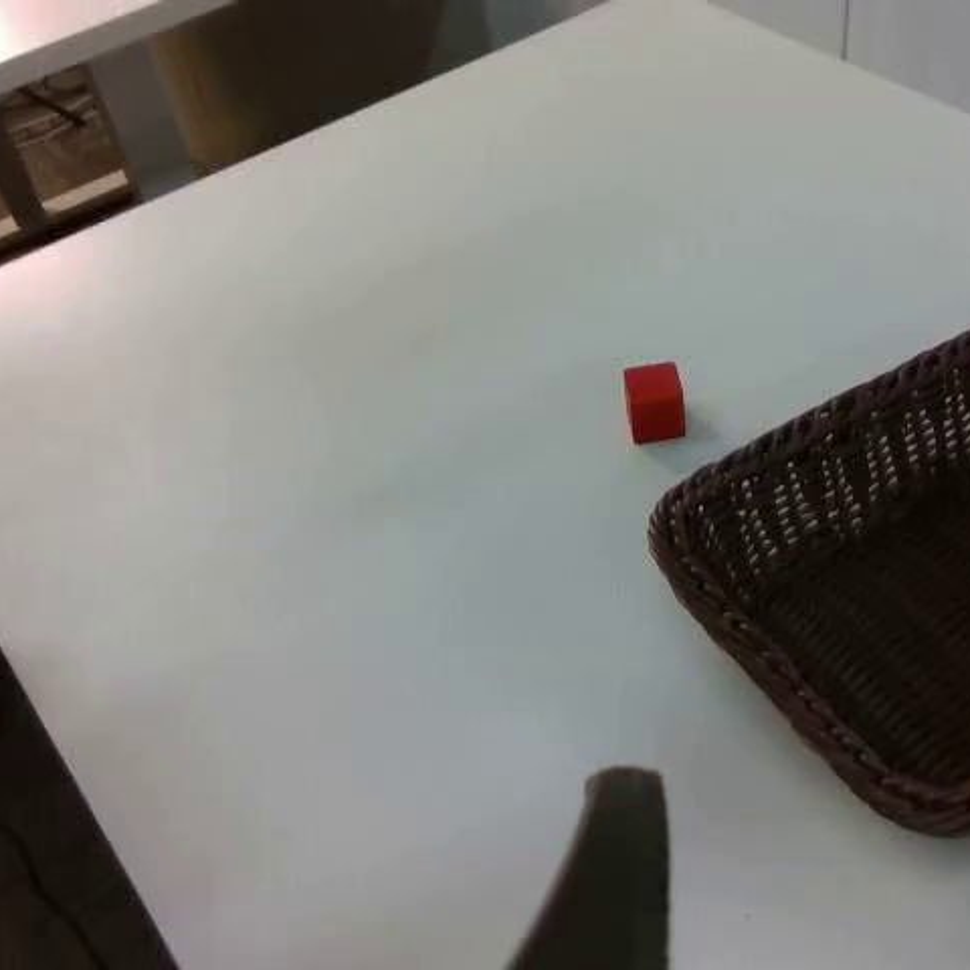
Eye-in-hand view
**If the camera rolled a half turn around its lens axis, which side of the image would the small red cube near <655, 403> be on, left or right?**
left

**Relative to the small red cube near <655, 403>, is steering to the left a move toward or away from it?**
away from

